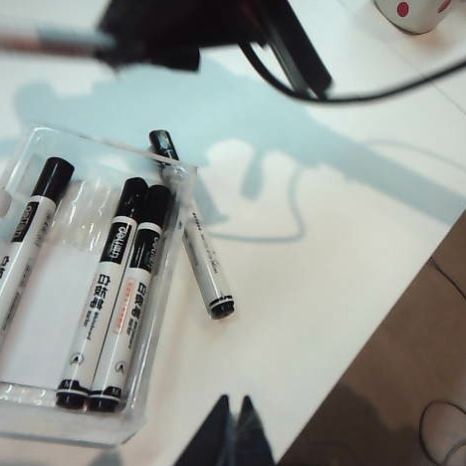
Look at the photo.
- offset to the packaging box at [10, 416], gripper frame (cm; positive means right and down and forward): [-11.1, 9.1, 7.2]
